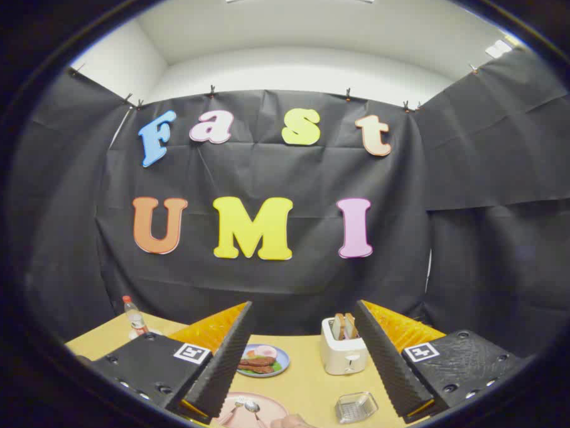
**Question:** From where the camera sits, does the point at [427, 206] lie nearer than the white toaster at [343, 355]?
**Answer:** no

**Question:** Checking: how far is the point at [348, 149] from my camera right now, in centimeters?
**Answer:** It's 93.4 cm away.

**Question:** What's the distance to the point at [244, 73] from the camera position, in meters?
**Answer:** 0.994 m.

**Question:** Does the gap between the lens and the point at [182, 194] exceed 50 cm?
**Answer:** yes

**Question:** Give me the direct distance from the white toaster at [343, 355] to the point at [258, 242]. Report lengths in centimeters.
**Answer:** Just about 60.2 cm.

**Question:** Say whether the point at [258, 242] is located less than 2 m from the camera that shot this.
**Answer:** yes

